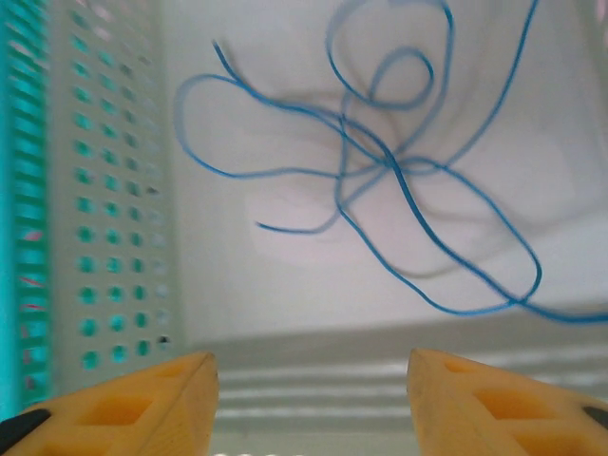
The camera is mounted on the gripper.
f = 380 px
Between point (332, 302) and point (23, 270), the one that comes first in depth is point (23, 270).
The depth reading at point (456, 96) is 19.0 centimeters.
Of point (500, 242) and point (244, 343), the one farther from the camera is point (244, 343).
